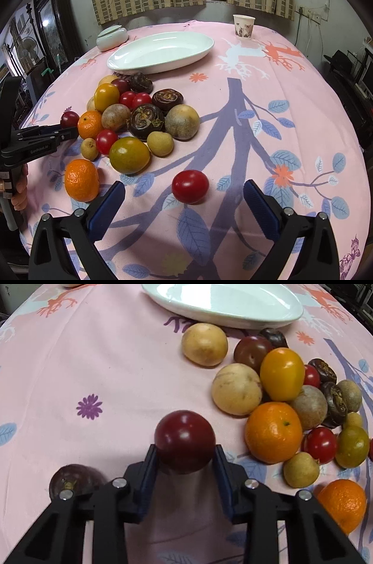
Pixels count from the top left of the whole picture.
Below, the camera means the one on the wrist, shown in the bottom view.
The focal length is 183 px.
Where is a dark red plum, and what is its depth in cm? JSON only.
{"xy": [184, 441], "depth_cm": 10.1}
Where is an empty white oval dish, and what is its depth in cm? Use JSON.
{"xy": [224, 293], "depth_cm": 26.3}
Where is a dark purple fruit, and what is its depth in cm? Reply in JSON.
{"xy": [74, 479], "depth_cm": 9.5}
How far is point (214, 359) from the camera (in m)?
0.16
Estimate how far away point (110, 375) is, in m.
0.17
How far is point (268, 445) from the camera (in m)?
0.11
